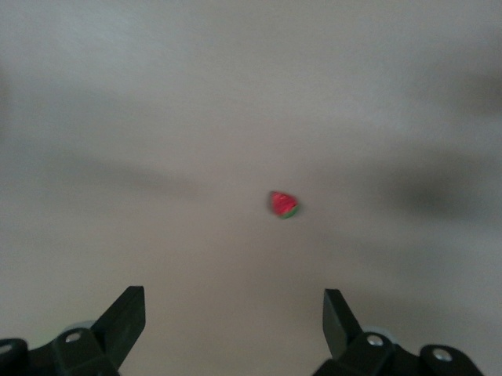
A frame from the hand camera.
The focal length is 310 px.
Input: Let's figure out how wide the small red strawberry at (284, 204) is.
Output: 4.0 centimeters.
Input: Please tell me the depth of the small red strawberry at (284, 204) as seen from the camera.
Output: 40.2 centimeters.
